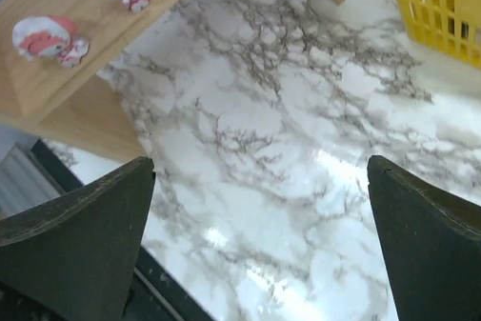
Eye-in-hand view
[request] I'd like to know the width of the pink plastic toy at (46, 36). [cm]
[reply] Somewhere near 4.1 cm.
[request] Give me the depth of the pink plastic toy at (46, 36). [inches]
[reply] It's 13.7 in away.
